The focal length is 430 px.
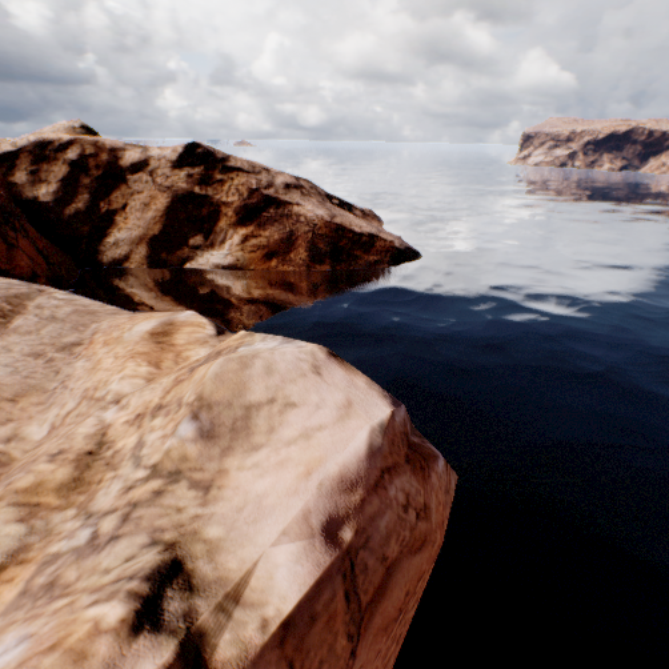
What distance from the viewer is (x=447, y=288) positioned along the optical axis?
108 ft

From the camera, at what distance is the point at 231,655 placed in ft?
10.9

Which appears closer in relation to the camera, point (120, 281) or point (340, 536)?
point (340, 536)

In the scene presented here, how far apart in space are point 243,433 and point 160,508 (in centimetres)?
120

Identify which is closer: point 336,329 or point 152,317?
point 152,317

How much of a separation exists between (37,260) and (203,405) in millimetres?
29214

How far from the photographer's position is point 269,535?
14.2ft

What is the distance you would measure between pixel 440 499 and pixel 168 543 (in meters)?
3.70

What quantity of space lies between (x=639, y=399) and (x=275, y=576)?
69.0 ft

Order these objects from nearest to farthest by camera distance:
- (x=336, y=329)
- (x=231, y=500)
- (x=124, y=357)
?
(x=231, y=500) → (x=124, y=357) → (x=336, y=329)

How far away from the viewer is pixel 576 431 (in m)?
16.9

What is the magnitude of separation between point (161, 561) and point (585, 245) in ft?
170

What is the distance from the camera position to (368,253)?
124 feet

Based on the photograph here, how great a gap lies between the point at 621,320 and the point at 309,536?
98.0 ft

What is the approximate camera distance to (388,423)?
5487mm

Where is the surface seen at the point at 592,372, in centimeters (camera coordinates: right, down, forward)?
(1326, 197, 2118)

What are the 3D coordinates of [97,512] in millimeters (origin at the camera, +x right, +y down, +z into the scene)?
(-2635, 1997, 4817)

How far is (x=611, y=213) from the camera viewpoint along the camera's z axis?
63.7 meters

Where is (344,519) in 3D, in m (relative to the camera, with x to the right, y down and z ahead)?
(0.11, 2.03, 4.58)

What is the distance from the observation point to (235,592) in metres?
3.75

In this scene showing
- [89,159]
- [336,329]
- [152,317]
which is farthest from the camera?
[89,159]

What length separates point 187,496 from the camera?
4.73 metres

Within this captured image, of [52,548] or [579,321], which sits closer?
[52,548]
